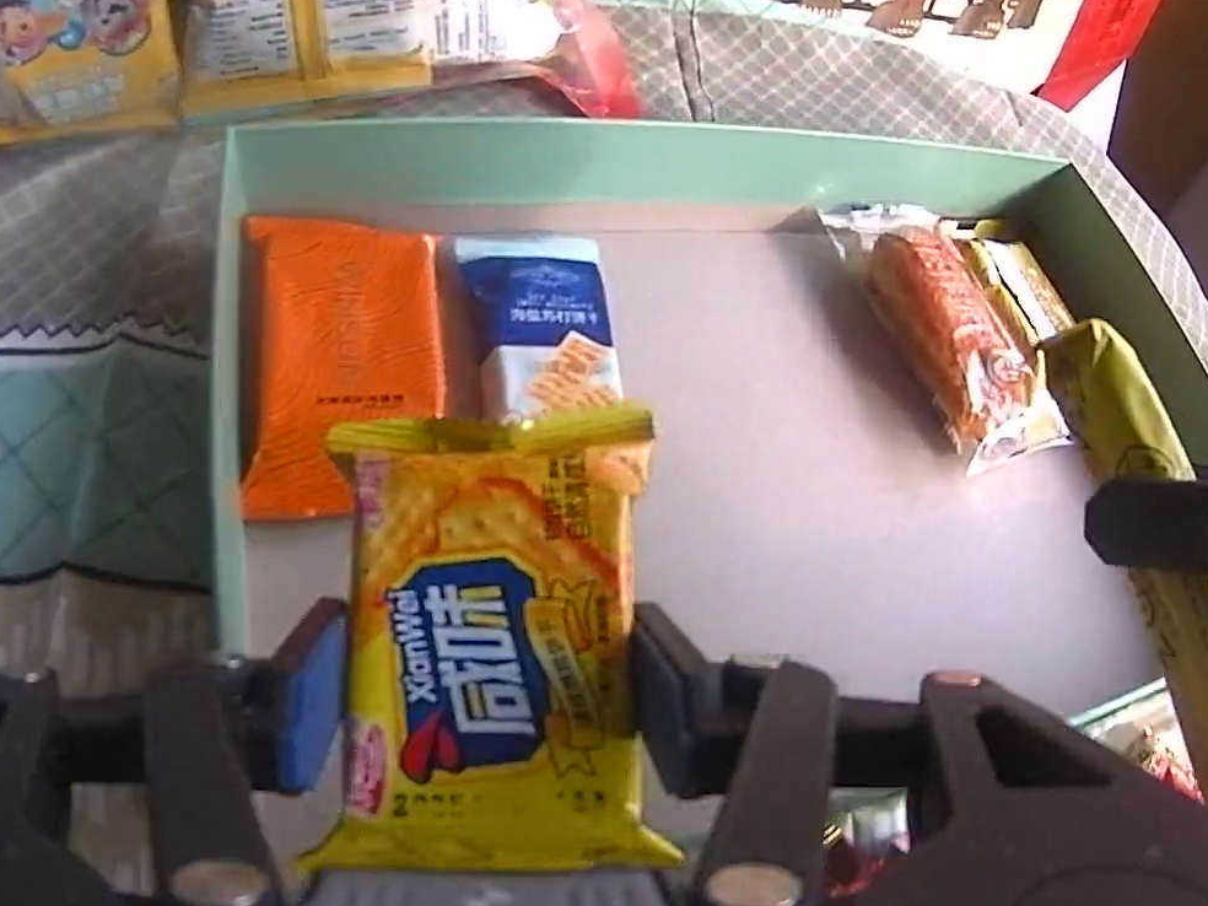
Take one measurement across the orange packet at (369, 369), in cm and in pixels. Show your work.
True size ≈ 5.8 cm
Endpoints: (261, 368), (445, 370)
Size in pixels = √((445 − 261)² + (370 − 368)²) = 184 px
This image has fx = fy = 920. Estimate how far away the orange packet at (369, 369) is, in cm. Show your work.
Depth = focal length × true size / size in pixels = 920 × 5.8 / 184 = 29.0 cm
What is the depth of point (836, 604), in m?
0.280
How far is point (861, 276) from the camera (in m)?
0.357
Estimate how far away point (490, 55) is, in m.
0.381
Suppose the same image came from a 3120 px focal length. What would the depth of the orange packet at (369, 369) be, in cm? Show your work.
Depth = focal length × true size / size in pixels = 3120 × 5.8 / 184 = 98.3 cm
